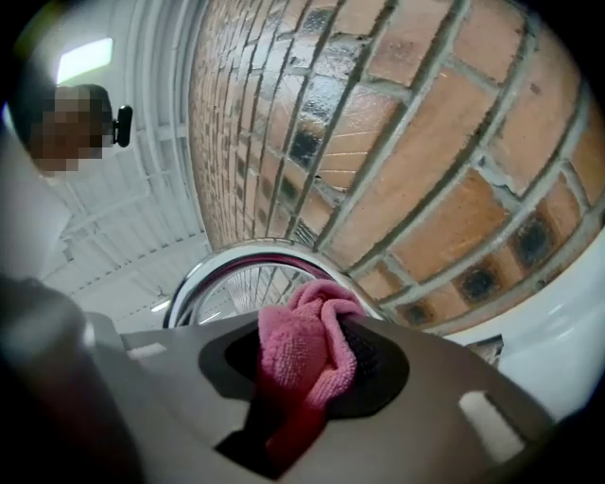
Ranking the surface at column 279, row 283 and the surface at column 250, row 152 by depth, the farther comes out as the surface at column 279, row 283.
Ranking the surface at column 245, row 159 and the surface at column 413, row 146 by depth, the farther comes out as the surface at column 245, row 159.
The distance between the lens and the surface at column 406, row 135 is 0.088 m.
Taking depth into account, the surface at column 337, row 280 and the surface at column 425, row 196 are 0.104 m apart.
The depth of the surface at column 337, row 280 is 0.106 m.
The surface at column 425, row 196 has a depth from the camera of 0.097 m.
